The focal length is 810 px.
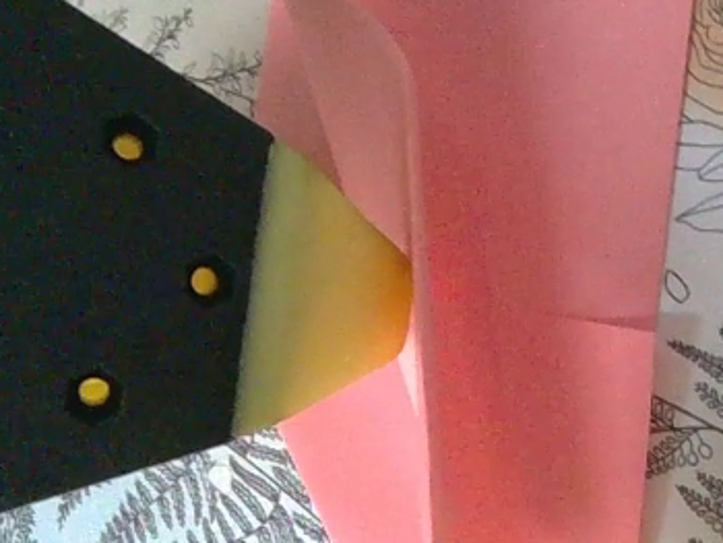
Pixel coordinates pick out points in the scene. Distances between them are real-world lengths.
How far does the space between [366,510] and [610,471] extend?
0.049 m

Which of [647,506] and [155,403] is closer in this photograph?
[155,403]

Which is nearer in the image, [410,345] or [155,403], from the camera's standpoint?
[155,403]

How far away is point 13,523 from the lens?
0.223 meters

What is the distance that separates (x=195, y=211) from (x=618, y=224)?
0.231 feet

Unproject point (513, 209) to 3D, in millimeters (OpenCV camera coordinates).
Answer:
(27, -11, 141)

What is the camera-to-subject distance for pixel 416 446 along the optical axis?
14.8 cm

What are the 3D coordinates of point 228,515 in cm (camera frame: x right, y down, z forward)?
(-2.8, 5.2, 17.5)

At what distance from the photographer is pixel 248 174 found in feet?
0.313

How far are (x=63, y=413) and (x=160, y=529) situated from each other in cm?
11.0

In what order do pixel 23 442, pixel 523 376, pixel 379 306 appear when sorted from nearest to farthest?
pixel 23 442, pixel 379 306, pixel 523 376

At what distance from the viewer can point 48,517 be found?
8.42 inches

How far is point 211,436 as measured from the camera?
0.094 m

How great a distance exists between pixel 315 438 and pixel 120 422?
76 mm

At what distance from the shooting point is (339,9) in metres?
0.162

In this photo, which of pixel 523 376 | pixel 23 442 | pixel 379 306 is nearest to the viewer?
pixel 23 442

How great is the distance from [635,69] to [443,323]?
0.054m

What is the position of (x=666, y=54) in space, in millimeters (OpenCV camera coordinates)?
(49, -35, 128)

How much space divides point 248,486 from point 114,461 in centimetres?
8.6

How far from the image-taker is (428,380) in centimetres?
14.0

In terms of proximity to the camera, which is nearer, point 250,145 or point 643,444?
point 250,145

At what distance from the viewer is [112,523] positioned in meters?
0.198

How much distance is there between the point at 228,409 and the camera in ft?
0.310
